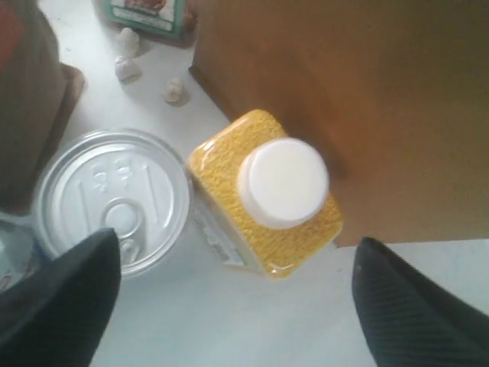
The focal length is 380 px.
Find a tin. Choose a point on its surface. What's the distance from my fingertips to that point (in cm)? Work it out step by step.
Where the fingertips would meet: at (242, 267), depth ≈ 12.0 cm
Tin: at (114, 199), depth ≈ 19.4 cm
Ahead = object depth - fingertip depth = 19.4 - 12.0 = 7.4 cm
Right of the fingertips ≈ -6.5 cm
Down from the fingertips ≈ -1.6 cm
Total distance = sqrt(ahead^2 + right^2 + down^2) = sqrt(7.4^2 + (-6.5)^2 + (-1.6)^2) = 10.0 cm
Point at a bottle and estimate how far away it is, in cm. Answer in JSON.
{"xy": [283, 183], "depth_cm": 17.2}
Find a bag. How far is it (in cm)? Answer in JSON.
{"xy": [344, 84], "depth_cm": 19.3}
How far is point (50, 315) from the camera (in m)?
0.08
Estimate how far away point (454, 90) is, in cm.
14.1
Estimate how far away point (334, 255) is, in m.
0.33
